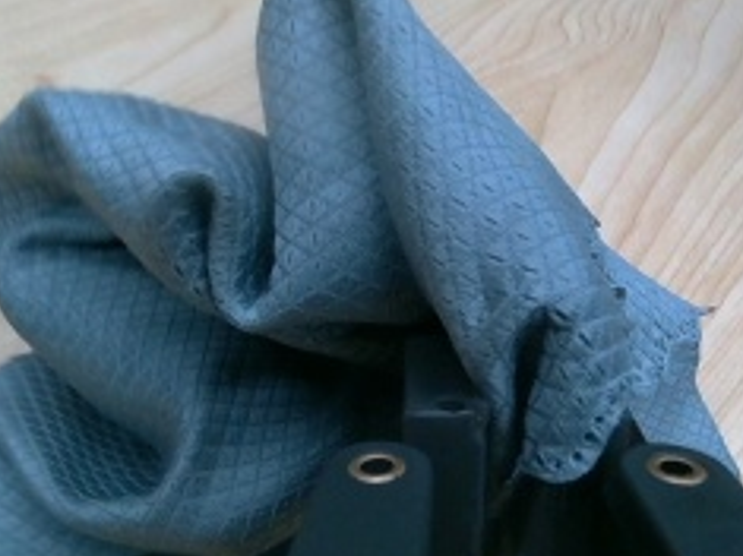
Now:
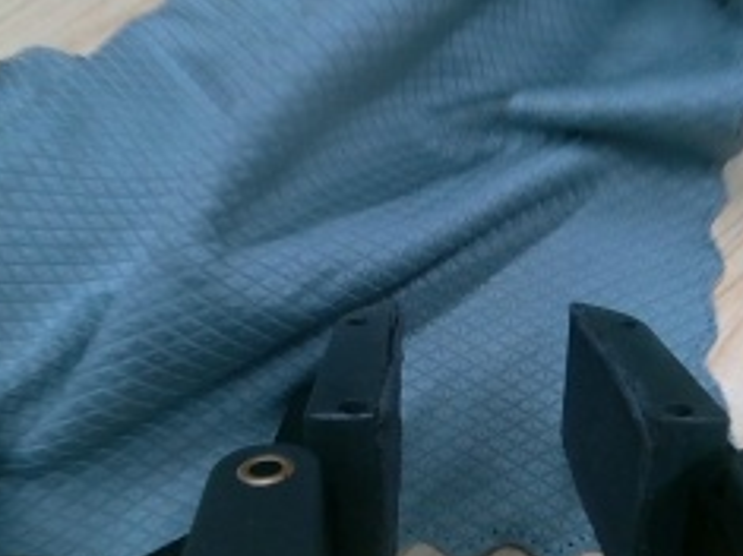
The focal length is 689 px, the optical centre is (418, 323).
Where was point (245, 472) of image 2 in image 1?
on the gripper
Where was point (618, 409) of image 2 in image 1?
on the gripper
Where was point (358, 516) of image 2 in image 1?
on the gripper
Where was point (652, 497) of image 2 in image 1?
on the gripper
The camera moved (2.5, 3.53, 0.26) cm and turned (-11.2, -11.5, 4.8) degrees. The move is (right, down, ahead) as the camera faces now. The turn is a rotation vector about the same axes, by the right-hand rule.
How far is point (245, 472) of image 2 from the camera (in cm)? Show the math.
Match in image 1: it moves with the camera, so can't triangulate
Depth ≈ 6.7 cm
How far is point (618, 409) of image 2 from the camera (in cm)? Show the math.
Match in image 1: it moves with the camera, so can't triangulate
Depth ≈ 7.6 cm
